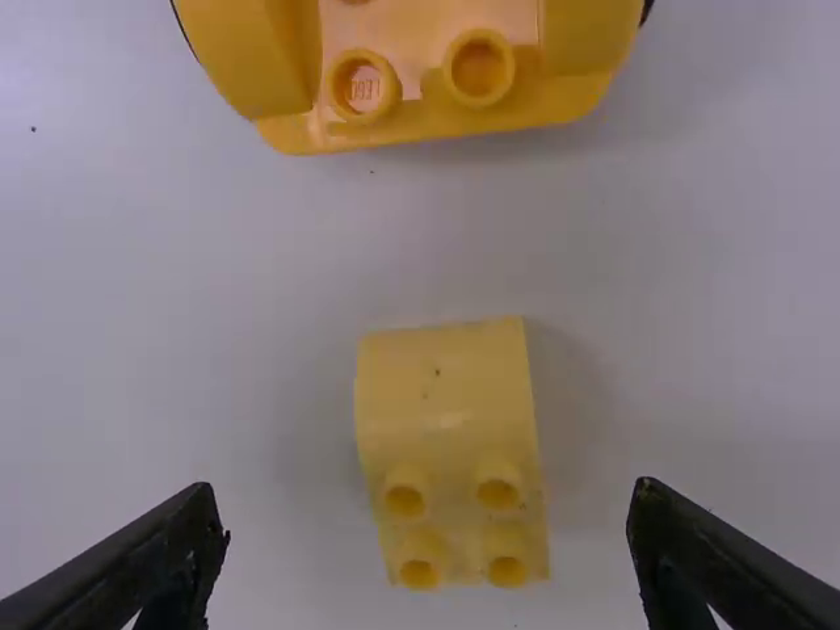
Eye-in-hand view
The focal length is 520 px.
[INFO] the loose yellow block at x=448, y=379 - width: 2.7 centimetres
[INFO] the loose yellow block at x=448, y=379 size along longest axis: 4.5 centimetres
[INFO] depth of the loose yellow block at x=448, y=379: 8.4 centimetres
